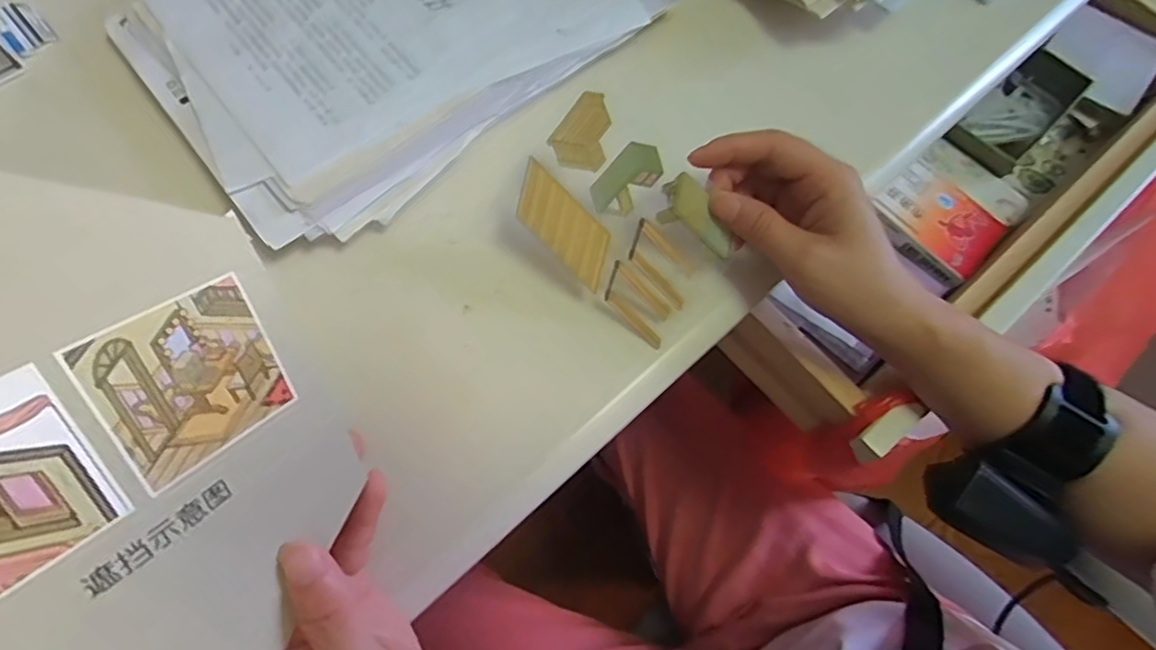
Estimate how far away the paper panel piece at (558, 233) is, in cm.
32.7
